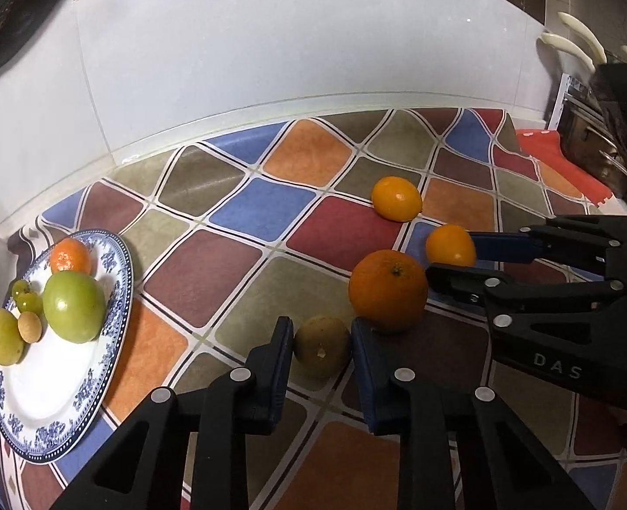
- point <488, 286> z distance from camera: 0.10 metres.
- the big orange @ <388, 289> z distance from camera: 0.12 metres.
- the brownish fruit @ <323, 346> z distance from camera: 0.11 metres.
- point <513, 116> z distance from camera: 0.32 metres.
